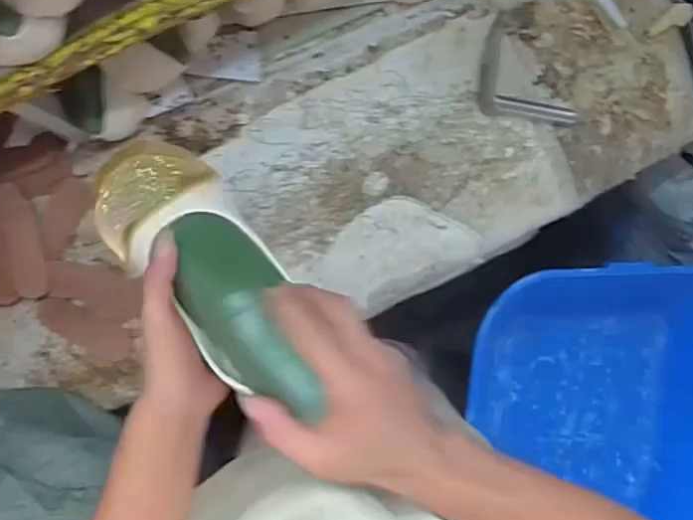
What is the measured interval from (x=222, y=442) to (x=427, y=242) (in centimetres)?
33.9

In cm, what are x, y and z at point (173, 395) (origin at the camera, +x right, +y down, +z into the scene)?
(-12.0, 9.8, 41.7)

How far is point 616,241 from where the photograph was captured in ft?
4.394

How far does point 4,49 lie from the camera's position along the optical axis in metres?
0.412

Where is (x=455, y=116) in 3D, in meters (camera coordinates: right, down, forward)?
(0.142, -0.175, 0.752)

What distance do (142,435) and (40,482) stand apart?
0.309m

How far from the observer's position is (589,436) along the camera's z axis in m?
1.004

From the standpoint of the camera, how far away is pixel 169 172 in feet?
1.534

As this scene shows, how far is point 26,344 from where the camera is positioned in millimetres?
738

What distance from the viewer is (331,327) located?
1.269ft

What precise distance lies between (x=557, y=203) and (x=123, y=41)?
0.566m

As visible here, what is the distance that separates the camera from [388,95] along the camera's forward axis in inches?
29.96

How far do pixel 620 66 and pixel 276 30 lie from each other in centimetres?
48.0

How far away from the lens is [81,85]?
635mm

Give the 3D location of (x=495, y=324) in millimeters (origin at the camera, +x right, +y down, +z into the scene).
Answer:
(232, 100, 916)

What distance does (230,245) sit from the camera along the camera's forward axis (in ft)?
1.480
